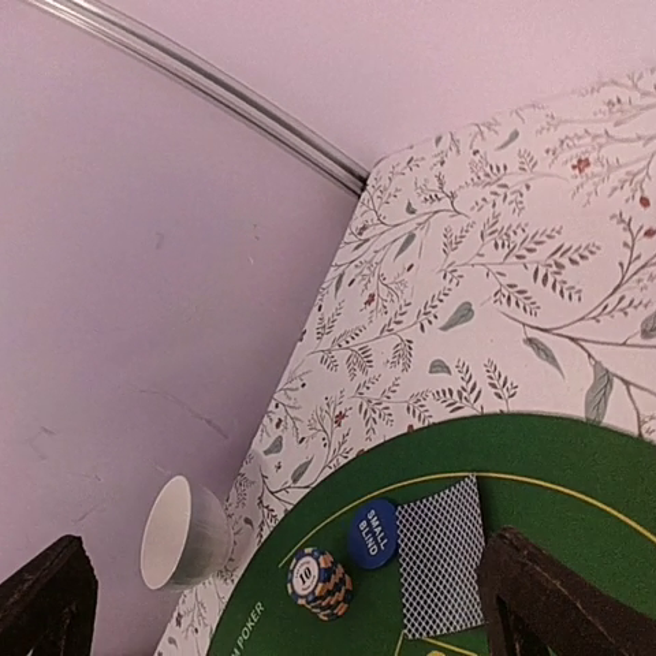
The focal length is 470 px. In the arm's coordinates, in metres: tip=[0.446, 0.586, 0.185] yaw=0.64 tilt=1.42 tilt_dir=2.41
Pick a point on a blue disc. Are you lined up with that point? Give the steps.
Blue disc: at (375, 525)
Spot straight below the gripper: (577, 603)
Offset right in the image ≈ -0.111 m
Offset up in the image ≈ 0.096 m
Image right, in the arm's axes = (cos(yaw), sin(yaw)) = (cos(0.64), sin(0.64)) = (0.802, 0.597)
Image up, in the arm's axes = (-sin(yaw), cos(yaw)) = (-0.597, 0.802)
Move = offset right × image right + offset up × image up = -0.111 × (0.802, 0.597) + 0.096 × (-0.597, 0.802) = (-0.146, 0.011) m
Target = tip + move = (0.446, 0.586) + (-0.146, 0.011) = (0.300, 0.597) m
Distance to move = √((-0.146)² + 0.011²) = 0.146 m
Lined up (within 0.02 m)? 0.146 ≥ 0.02, so no
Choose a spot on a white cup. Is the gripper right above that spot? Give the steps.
White cup: at (186, 540)
Spot straight below the gripper: (577, 603)
Offset right in the image ≈ -0.274 m
Offset up in the image ≈ 0.131 m
Image right, in the arm's axes = (cos(yaw), sin(yaw)) = (cos(0.64), sin(0.64)) = (0.802, 0.597)
Image up, in the arm's axes = (-sin(yaw), cos(yaw)) = (-0.597, 0.802)
Move = offset right × image right + offset up × image up = -0.274 × (0.802, 0.597) + 0.131 × (-0.597, 0.802) = (-0.298, -0.059) m
Target = tip + move = (0.446, 0.586) + (-0.298, -0.059) = (0.148, 0.527) m
Distance to move = √((-0.298)² + (-0.059)²) = 0.304 m
Lined up (within 0.02 m)? 0.304 ≥ 0.02, so no
